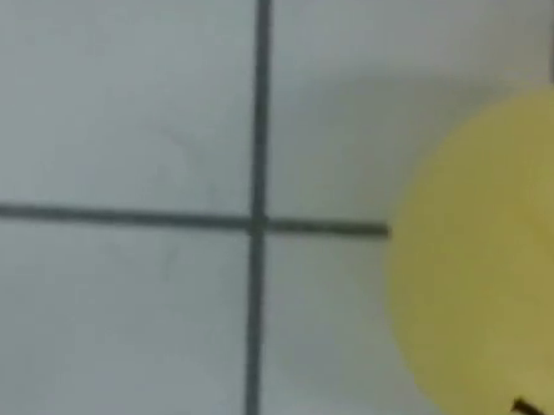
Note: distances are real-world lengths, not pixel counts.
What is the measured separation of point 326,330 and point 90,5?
2.51 inches

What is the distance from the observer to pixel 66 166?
177mm

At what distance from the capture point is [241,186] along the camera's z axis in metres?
0.179

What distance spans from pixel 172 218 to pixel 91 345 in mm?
24

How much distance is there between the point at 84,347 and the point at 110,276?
0.040ft

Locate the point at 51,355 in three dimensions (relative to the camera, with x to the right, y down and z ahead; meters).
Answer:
(-0.036, 0.024, 0.179)

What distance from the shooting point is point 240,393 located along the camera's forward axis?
181 millimetres

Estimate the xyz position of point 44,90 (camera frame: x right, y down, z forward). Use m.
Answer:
(-0.037, -0.018, 0.176)

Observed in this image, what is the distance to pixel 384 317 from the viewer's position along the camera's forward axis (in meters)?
0.182

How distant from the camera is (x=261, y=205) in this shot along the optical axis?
18.0 centimetres

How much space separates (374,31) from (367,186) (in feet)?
0.080

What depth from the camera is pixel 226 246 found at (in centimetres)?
17.9

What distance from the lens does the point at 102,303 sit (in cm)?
17.9

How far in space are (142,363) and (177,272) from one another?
1.6cm

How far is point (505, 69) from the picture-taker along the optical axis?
0.180 meters

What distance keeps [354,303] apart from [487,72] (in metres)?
0.042

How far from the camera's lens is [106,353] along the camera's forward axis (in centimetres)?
18.0

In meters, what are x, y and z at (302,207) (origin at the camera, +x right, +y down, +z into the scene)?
(0.004, 0.000, 0.180)
